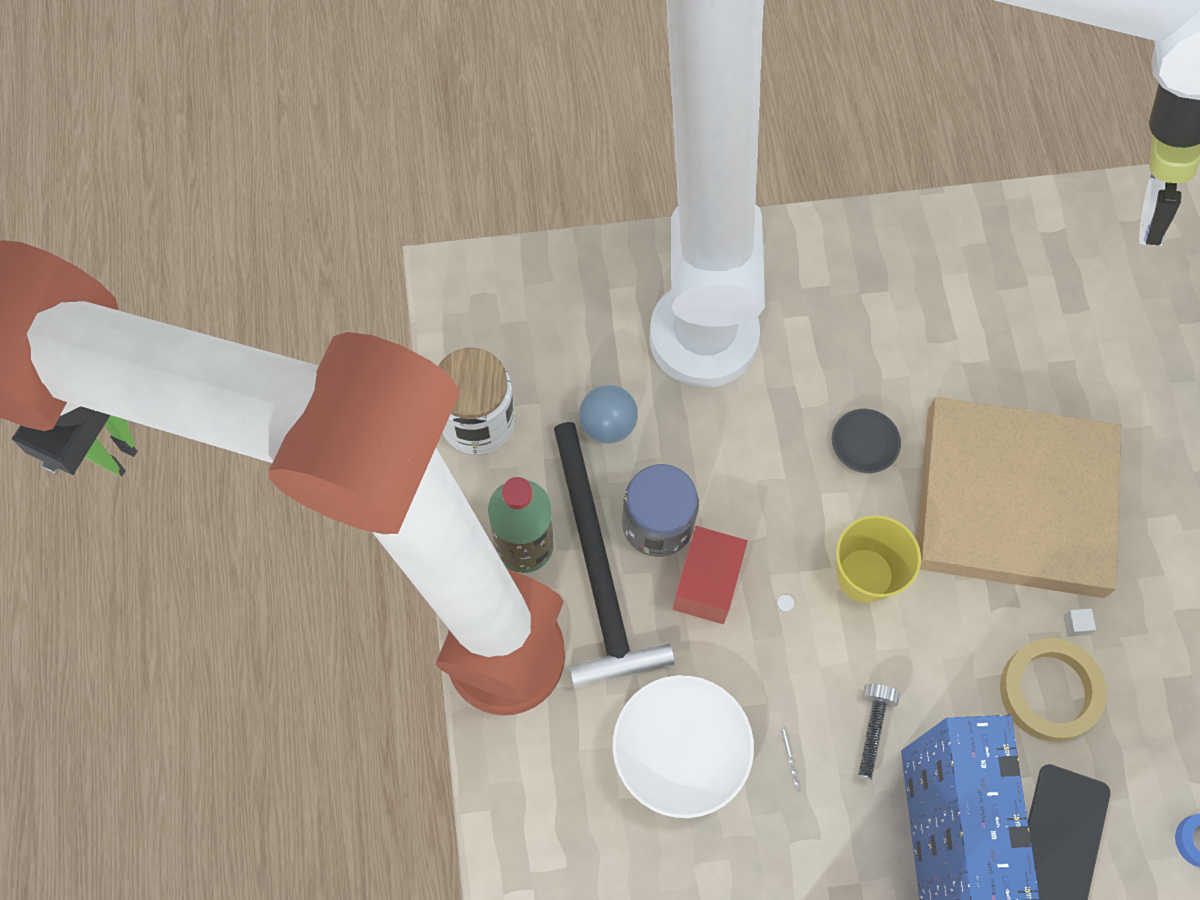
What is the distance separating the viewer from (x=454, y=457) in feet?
5.249

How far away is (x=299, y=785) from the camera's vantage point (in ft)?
7.517

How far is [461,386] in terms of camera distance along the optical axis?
4.933 ft

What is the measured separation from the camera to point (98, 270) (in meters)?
2.620

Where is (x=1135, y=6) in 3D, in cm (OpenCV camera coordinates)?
(40.8, -33.8, 107.0)

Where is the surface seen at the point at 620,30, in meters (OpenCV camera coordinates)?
(0.041, -0.842, 2.821)

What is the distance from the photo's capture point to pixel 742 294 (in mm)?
1431

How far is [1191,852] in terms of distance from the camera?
1436 millimetres

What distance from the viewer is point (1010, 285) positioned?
1.685 m

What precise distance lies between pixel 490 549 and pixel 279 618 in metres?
1.292

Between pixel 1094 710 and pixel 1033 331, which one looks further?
pixel 1033 331

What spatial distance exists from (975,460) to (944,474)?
0.040 metres

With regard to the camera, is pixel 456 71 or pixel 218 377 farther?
pixel 456 71

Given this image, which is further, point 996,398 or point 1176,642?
point 996,398

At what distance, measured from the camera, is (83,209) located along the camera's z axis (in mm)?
2665

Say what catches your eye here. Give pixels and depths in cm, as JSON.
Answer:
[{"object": "bottle", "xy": [521, 524], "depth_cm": 142.0}, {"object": "bolt", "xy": [875, 724], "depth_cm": 147.1}]

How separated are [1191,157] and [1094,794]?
0.657 m

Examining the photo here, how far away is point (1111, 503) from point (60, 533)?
5.730 ft
